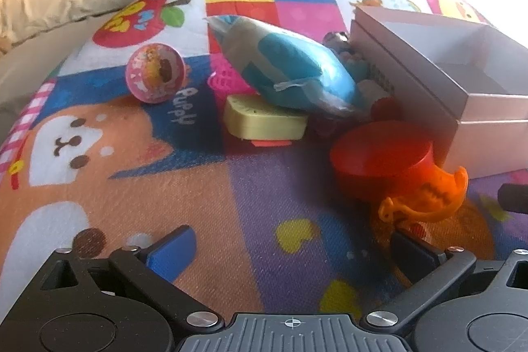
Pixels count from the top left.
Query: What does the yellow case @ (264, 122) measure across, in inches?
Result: 1.1 in
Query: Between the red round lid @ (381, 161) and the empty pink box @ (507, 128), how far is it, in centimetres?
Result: 9.3 cm
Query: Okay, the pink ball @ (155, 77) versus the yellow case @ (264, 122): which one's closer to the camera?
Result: the yellow case
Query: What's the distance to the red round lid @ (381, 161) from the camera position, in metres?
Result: 0.161 m
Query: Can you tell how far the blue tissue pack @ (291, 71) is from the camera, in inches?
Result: 7.1 in
